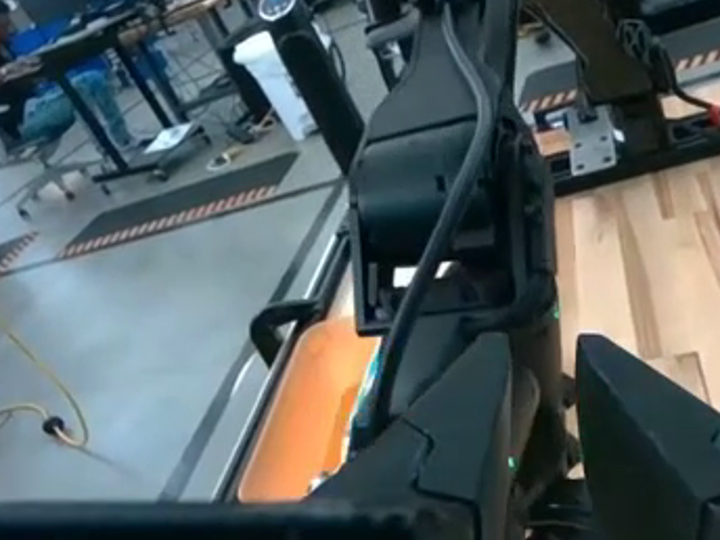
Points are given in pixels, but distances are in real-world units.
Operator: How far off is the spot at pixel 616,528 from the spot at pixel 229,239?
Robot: 3413 millimetres
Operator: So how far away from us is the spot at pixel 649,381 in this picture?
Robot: 81 millimetres
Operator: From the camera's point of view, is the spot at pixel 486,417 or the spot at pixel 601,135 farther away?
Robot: the spot at pixel 601,135
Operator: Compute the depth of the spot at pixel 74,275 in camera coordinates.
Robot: 3882 millimetres
